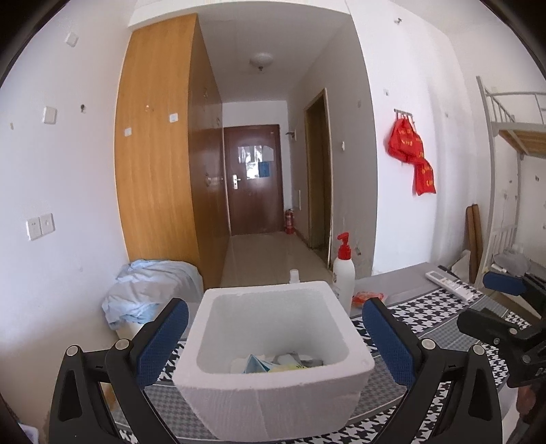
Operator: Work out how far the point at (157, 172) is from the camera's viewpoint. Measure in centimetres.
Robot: ~118.3 centimetres.
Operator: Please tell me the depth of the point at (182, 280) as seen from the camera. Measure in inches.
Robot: ~45.9 inches.
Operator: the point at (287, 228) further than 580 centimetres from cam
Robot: No.
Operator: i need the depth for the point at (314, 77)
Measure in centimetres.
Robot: ~196.7 centimetres.
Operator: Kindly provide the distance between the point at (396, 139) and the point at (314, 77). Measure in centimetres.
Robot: ~155.4 centimetres.
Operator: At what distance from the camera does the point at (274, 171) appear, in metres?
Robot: ~3.718 metres.
